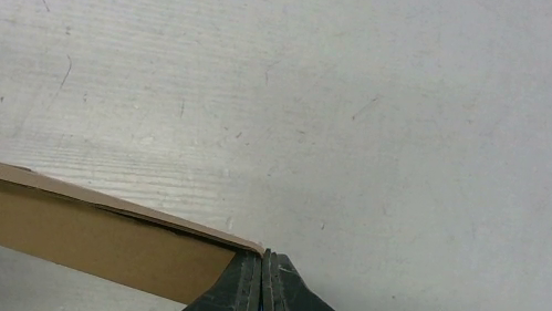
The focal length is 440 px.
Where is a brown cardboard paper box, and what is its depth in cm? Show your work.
Location: (94, 232)
Opposite edges: (66, 266), (90, 190)
Size in pixels = √((90 - 66)² + (266 - 190)²) = 80 px
Real size ≈ 3.1 cm
Distance = focal length × real size / size in pixels = 440 × 3.1 / 80 = 17.1 cm
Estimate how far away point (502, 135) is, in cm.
27.4
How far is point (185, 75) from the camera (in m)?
0.253
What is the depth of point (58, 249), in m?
0.161
